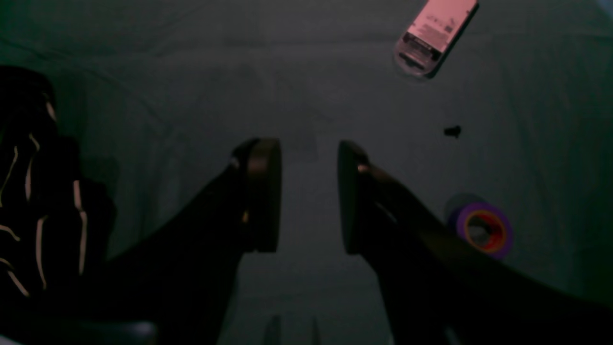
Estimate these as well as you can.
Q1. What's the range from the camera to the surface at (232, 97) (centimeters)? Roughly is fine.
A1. 26 cm.

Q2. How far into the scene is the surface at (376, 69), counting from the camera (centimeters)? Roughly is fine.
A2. I'd say 29 cm.

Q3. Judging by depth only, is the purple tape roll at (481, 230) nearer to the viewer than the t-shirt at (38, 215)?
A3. No.

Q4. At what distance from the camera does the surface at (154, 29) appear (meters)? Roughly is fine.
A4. It's 0.27 m away.

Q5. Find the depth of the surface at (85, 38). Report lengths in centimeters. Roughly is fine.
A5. The surface at (85, 38) sits about 26 cm away.

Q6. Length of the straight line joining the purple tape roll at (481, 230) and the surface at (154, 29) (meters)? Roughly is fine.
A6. Straight line: 0.38 m.

